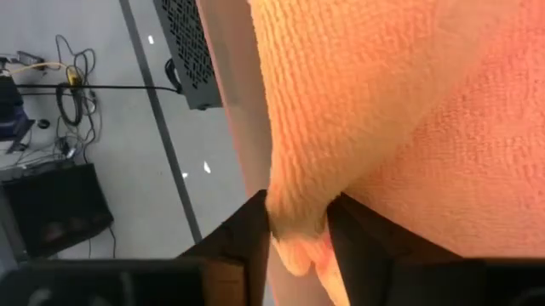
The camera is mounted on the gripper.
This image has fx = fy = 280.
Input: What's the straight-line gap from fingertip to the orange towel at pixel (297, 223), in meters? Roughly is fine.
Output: ~0.02 m
